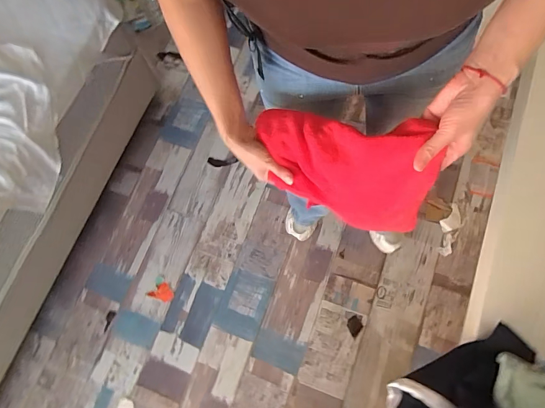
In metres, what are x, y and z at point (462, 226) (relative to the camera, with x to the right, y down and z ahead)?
(0.661, 0.079, 1.229)

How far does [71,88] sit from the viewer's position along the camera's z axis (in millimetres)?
992

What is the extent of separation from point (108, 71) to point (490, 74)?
1127 mm

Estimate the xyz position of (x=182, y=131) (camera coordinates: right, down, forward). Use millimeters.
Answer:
(-358, -291, 1408)

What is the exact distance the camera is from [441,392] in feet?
1.57

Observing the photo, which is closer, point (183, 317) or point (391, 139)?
point (391, 139)

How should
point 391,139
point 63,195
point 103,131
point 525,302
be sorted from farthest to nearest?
point 103,131 → point 63,195 → point 525,302 → point 391,139

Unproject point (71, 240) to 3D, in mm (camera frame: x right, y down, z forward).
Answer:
(-687, 126, 1203)

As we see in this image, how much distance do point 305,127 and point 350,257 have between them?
78.2 centimetres

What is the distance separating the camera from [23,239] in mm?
1006

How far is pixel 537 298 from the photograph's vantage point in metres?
0.52

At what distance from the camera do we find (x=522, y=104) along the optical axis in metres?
0.61

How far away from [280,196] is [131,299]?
641mm

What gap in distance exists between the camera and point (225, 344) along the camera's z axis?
1170mm

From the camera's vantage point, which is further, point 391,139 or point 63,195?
point 63,195

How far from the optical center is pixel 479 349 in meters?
0.50

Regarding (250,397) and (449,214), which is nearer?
(250,397)

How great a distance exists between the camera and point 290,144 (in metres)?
0.57

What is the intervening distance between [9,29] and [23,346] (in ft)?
3.13

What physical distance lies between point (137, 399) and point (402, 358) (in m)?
0.85

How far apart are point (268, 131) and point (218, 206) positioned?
791 mm

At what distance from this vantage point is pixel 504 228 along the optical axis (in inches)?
21.84

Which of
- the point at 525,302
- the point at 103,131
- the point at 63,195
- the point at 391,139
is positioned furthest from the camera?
the point at 103,131
